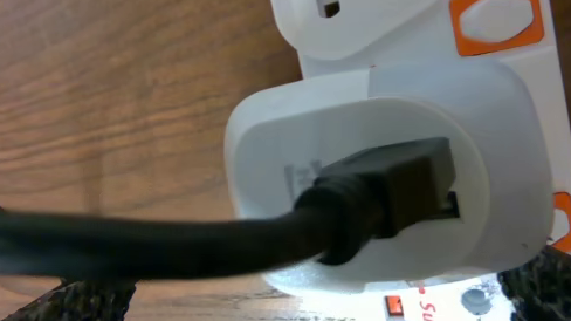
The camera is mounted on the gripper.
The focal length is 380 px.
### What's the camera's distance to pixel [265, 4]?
0.138 m

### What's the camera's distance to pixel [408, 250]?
0.073 m

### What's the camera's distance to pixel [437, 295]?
0.106 m

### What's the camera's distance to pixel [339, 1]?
0.097 m

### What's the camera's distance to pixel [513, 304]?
0.087 m

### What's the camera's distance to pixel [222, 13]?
0.146 m

